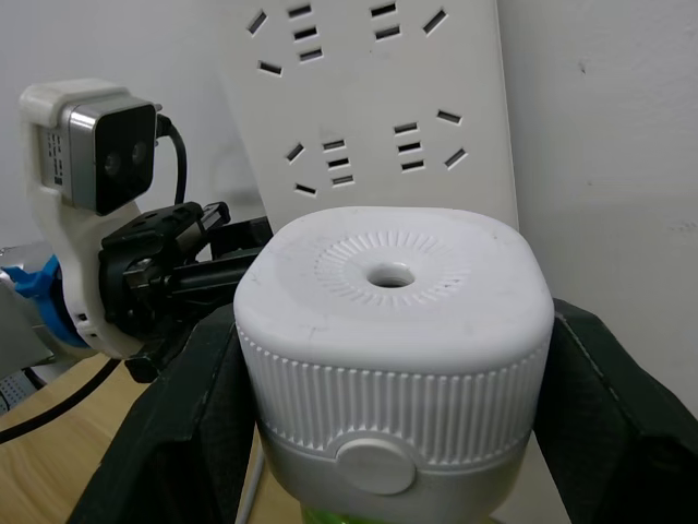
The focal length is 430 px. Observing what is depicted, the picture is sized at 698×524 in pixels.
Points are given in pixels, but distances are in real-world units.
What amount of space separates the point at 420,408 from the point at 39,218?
153mm

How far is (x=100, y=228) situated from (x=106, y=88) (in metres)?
0.052

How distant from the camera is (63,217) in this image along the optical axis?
0.149 metres

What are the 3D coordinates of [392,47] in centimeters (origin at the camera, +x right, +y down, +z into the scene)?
(1.1, -5.8, 11.4)

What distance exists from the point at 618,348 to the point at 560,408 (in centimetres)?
1.4

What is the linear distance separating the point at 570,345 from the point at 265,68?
108 millimetres

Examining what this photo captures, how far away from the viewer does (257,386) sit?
72 mm

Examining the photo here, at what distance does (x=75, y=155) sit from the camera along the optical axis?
13.9cm

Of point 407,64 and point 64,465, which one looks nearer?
point 407,64

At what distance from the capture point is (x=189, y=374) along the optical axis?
0.066 m

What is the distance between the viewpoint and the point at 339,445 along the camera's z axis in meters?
0.068

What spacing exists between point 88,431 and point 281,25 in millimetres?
472

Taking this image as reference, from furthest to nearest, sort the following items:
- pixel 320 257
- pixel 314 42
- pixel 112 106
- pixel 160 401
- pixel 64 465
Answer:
1. pixel 64 465
2. pixel 112 106
3. pixel 314 42
4. pixel 320 257
5. pixel 160 401

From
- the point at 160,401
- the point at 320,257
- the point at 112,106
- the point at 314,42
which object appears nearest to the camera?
the point at 160,401

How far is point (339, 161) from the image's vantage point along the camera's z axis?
0.434 ft

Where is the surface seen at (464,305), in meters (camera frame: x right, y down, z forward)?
(0.018, 0.007, 0.069)

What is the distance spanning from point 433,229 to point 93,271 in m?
0.133

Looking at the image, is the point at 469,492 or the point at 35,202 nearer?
the point at 469,492

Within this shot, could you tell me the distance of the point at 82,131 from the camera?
13.6 centimetres

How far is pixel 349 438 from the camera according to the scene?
0.218ft

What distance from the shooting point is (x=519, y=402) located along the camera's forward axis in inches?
2.64

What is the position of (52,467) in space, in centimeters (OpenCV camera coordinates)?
(-28.7, 19.7, 40.4)

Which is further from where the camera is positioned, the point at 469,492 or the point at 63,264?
the point at 63,264
